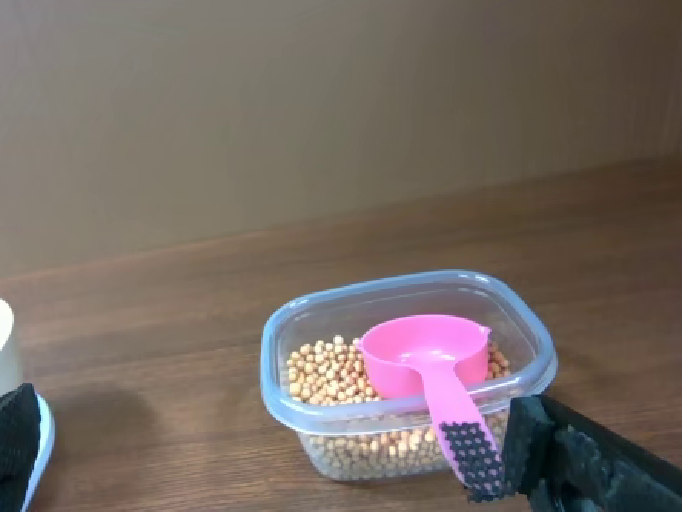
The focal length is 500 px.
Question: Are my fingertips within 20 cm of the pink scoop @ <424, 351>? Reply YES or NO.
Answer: NO

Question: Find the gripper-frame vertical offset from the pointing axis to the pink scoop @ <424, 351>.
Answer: down 12.8 cm

